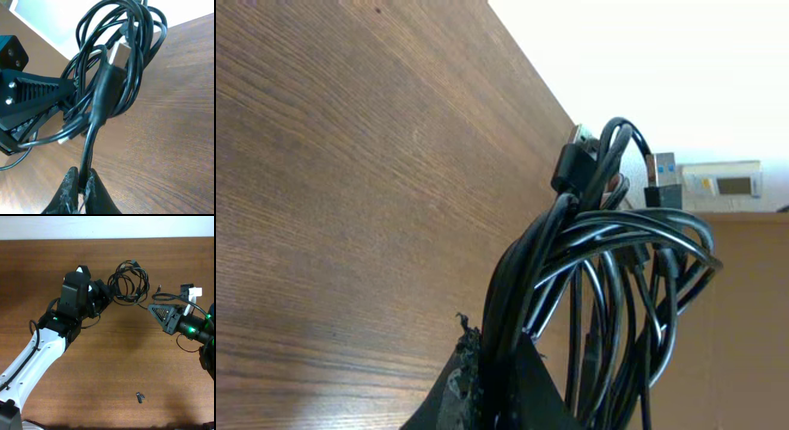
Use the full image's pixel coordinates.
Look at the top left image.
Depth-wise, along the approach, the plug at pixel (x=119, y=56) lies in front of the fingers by 3.1 centimetres.
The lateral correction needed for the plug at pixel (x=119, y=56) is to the right.
